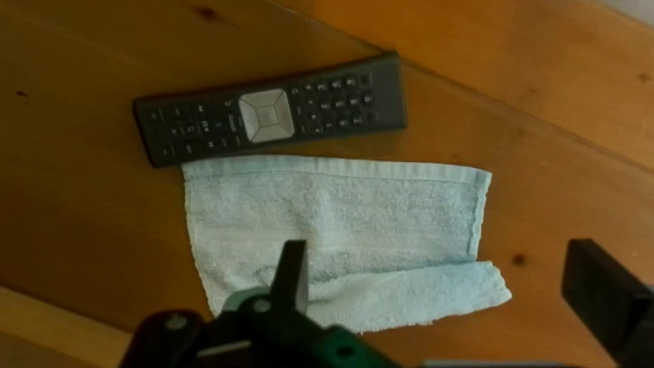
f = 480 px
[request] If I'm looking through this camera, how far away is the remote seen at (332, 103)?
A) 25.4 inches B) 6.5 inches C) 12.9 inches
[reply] C
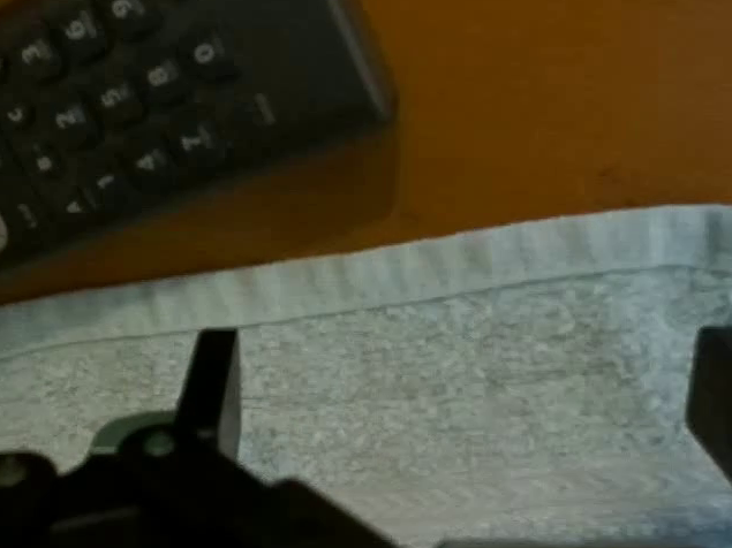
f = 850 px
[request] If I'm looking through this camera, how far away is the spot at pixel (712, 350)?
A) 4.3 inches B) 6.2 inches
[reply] B
